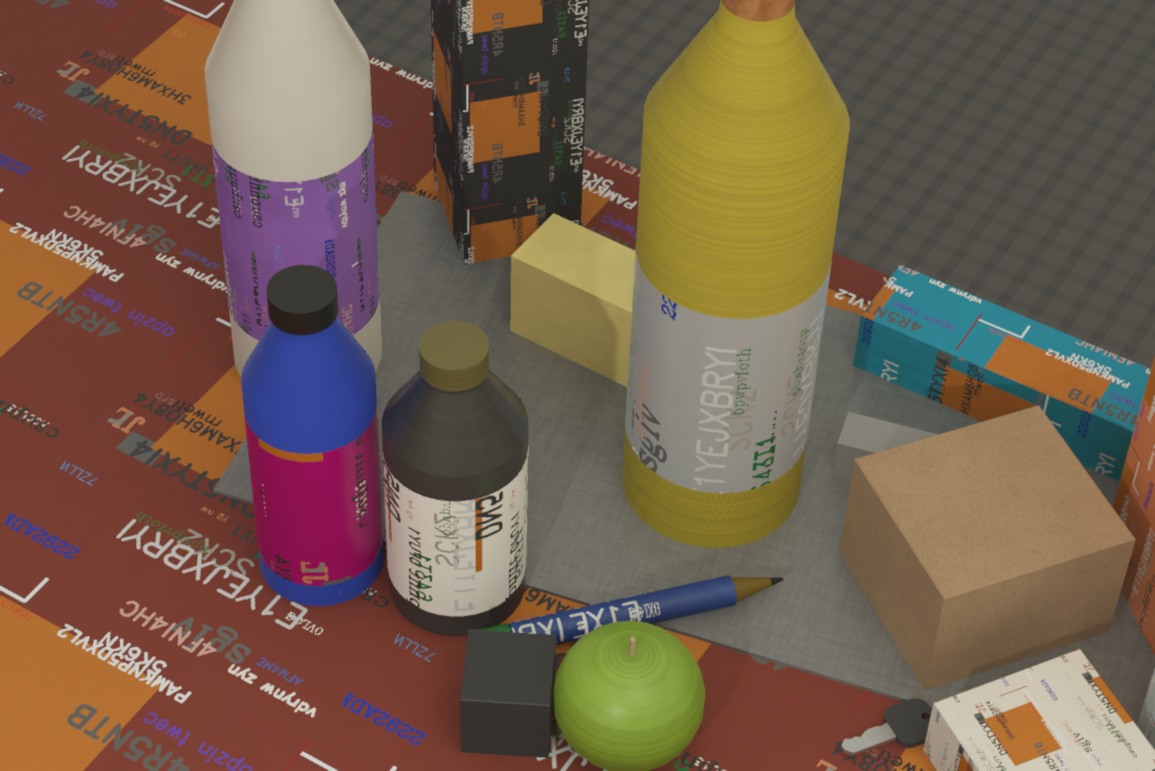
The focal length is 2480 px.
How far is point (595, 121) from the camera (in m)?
2.698
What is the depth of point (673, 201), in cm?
104.9
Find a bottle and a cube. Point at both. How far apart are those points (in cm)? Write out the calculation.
Bottle: pixel (456, 487), depth ≈ 107.7 cm
Cube: pixel (507, 693), depth ≈ 108.4 cm
Difference across the image ≈ 9.3 cm
Depth difference = 108.4 − 107.7 = 0.7 cm
Distance = √(difference across the image² + depth difference²) = √(9.3² + 0.7²) = 9.3 cm
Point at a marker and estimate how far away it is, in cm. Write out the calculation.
Position in the image: (643, 608)
Edge pixels: (534, 633), (782, 579)
Size in the image = √((782 − 534)² + (633 − 579)²) = 254 px
Real size ≈ 12.3 cm
Depth = focal length × real size ÷ size in the image = 2480 × 12.3 ÷ 254 = 120.1 cm
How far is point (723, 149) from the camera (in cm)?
102.3
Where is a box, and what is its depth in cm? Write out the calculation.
Position in the image: (984, 546)
Edge pixels: (859, 584), (1109, 503)
Size in the image = √((1109 − 859)² + (584 − 503)²) = 263 px
Real size ≈ 12.3 cm
Depth = focal length × real size ÷ size in the image = 2480 × 12.3 ÷ 263 = 116.0 cm
